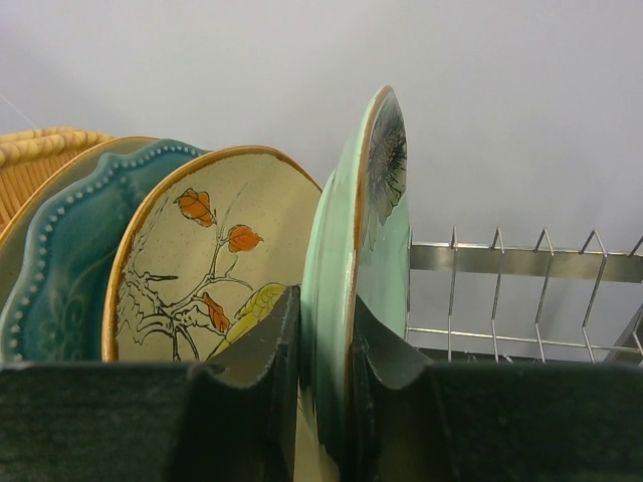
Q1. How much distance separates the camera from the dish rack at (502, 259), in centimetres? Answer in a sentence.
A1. The dish rack at (502, 259) lies at roughly 28.5cm from the camera.

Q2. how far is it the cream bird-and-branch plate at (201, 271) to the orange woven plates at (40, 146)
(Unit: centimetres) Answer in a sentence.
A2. The real-world distance between the cream bird-and-branch plate at (201, 271) and the orange woven plates at (40, 146) is approximately 10.9cm.

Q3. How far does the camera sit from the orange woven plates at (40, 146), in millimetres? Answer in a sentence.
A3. Seen from the camera, the orange woven plates at (40, 146) lies at a depth of 193mm.

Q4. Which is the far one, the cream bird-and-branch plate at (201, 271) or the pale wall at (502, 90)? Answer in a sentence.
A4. Ranking the cream bird-and-branch plate at (201, 271) and the pale wall at (502, 90) by depth, the farther comes out as the pale wall.

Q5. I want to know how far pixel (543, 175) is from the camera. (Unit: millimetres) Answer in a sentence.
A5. The distance from the camera to pixel (543, 175) is 391mm.

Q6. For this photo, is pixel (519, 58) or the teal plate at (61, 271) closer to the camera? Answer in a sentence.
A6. Between the teal plate at (61, 271) and pixel (519, 58), the nearer to the camera turns out to be the teal plate at (61, 271).

